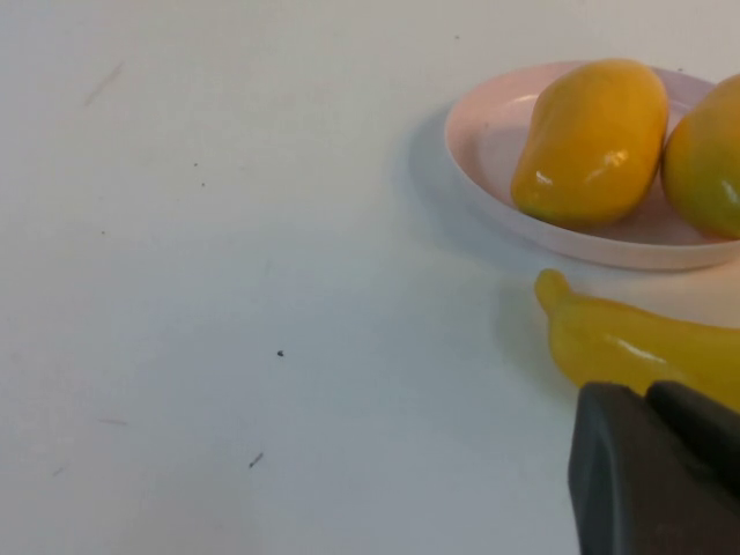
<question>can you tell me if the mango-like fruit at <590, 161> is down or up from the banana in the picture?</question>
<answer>Up.</answer>
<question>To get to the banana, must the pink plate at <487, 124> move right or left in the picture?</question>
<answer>Right.</answer>
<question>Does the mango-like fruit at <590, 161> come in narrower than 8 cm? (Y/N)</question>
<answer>Y.</answer>
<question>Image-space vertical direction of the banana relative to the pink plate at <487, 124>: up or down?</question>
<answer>Down.</answer>
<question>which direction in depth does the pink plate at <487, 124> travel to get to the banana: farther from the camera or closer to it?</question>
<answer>Closer.</answer>
